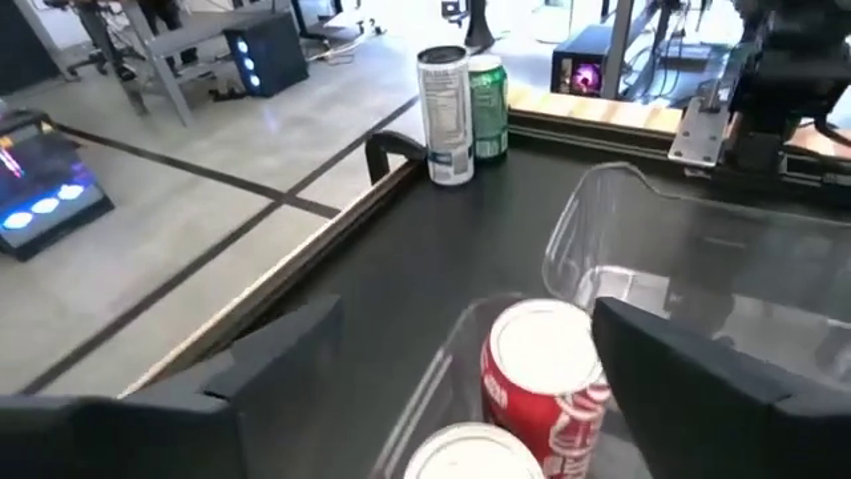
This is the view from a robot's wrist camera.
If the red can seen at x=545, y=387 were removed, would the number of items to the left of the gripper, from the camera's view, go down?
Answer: no
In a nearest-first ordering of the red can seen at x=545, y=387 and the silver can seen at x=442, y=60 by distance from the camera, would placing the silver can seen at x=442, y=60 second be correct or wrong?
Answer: correct
